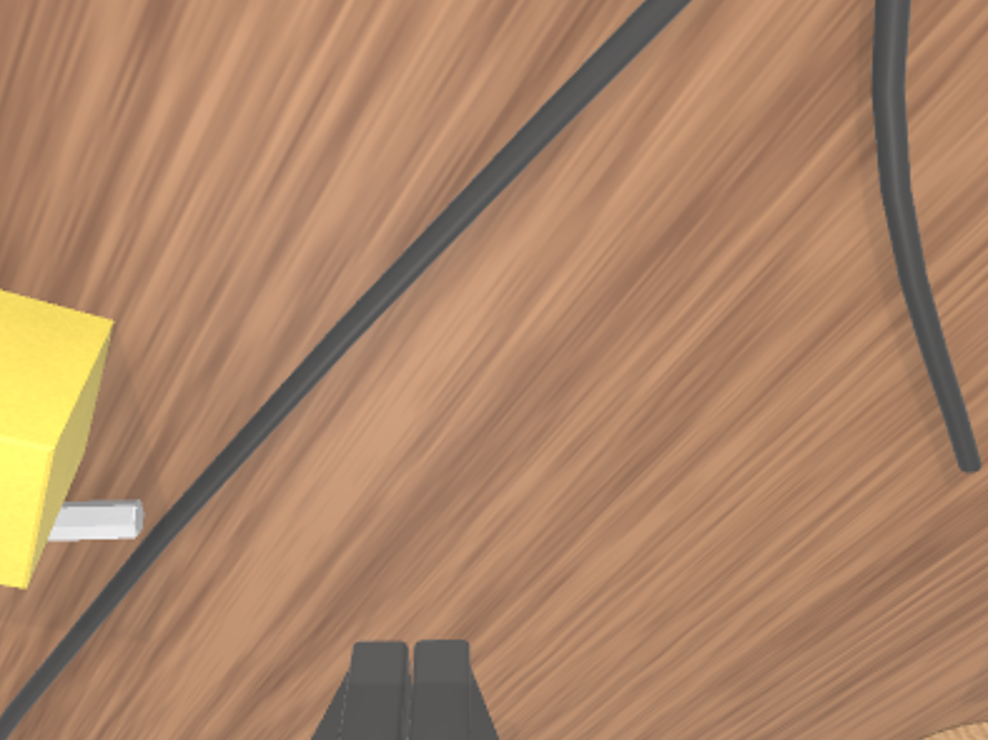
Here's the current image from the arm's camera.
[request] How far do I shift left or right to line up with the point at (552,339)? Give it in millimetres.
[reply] 24 millimetres to the right.
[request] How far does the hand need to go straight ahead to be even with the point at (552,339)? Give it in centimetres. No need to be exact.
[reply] 4 centimetres more.
